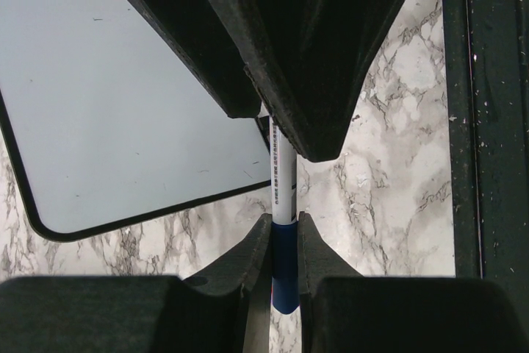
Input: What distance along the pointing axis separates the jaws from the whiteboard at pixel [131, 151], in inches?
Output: about 4.1 inches
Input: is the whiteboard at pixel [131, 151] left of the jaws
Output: yep
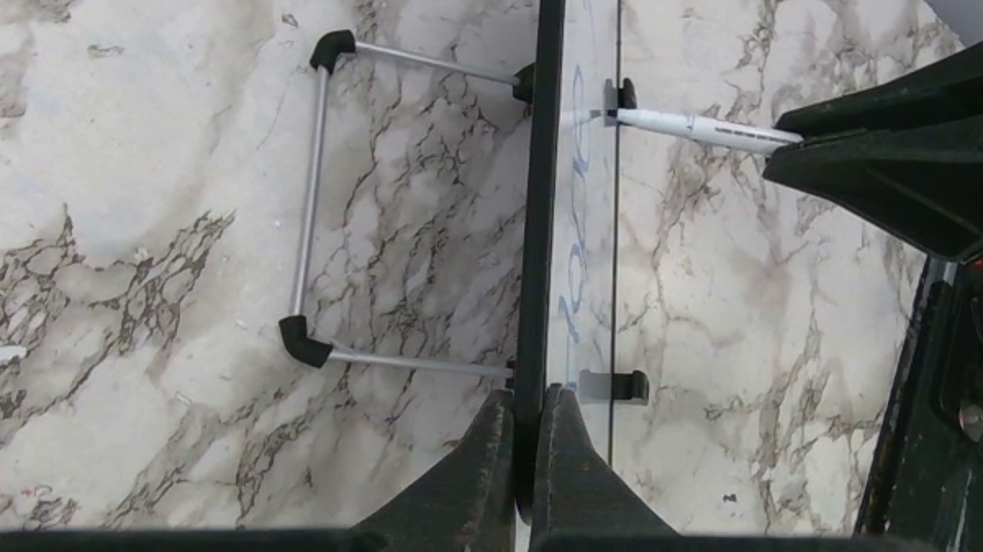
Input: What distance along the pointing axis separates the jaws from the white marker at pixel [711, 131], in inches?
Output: about 5.7 inches
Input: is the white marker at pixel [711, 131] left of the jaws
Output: nope
